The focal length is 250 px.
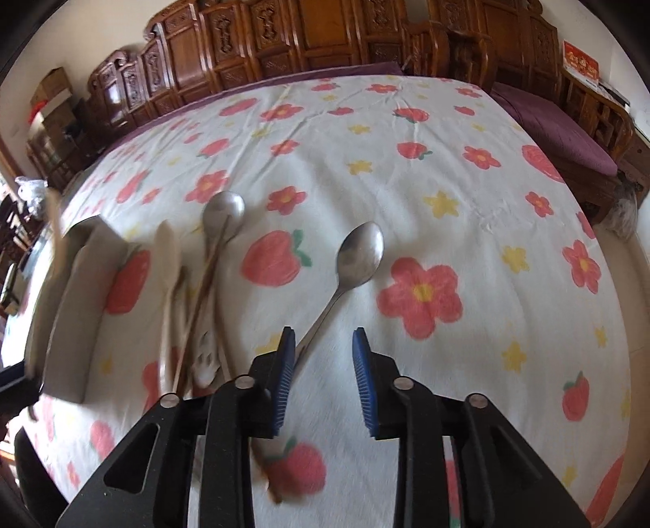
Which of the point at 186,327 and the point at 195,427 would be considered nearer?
the point at 195,427

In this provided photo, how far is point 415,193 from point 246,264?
5.78 inches

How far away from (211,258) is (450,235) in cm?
18.3

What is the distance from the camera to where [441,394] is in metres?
0.115

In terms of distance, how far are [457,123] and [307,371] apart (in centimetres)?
33.4

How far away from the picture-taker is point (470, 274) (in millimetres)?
148

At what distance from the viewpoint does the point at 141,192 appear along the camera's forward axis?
285 mm

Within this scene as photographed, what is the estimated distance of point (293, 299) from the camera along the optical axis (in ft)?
0.525

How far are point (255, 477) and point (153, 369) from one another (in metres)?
0.108

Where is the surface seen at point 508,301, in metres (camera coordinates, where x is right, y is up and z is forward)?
(0.123, -0.018, 0.133)

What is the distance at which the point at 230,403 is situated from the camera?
6.5cm

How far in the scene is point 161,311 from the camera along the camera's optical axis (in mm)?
172

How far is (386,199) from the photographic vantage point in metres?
0.192

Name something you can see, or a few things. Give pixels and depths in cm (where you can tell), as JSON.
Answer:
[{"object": "steel spoon", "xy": [360, 255], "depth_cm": 15.4}, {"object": "tray", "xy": [77, 312]}, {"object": "purple-cushioned bench", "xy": [560, 130]}]

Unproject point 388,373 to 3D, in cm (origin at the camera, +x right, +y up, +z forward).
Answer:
(2.4, -3.7, 8.5)

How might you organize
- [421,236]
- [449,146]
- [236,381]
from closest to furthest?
[236,381], [421,236], [449,146]

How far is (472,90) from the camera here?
0.322 metres
